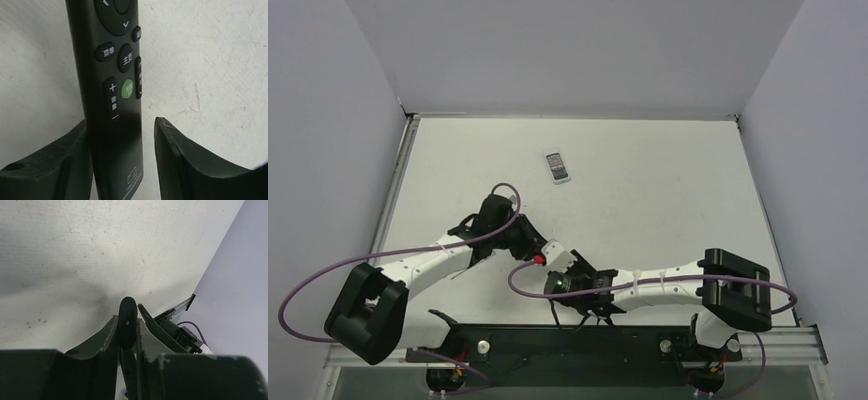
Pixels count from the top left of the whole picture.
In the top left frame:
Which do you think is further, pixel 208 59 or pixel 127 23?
pixel 208 59

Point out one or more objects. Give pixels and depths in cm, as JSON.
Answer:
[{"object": "remote control", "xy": [110, 35], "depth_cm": 9.4}]

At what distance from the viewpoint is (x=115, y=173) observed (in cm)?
12.3

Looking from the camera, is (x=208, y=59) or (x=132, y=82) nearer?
(x=132, y=82)

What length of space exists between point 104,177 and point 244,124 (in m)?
0.170

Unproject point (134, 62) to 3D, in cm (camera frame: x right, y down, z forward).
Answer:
(0.0, -1.7, 11.0)

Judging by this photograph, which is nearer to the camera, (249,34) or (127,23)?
(127,23)

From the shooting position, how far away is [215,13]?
21.0cm

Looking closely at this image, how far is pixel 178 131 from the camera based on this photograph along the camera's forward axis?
4.59 inches

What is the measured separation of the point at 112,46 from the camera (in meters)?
0.096

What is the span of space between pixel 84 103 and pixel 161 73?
102 mm

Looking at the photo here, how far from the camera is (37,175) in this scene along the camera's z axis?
62 mm

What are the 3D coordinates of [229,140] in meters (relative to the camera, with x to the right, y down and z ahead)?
(0.088, 0.038, 0.234)

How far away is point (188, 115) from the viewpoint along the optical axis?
0.211 meters

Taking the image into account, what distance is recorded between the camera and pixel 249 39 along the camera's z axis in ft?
0.755

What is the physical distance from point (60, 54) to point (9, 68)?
1.27 inches

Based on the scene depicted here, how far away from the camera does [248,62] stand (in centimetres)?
23.3

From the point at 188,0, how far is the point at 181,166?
158 mm
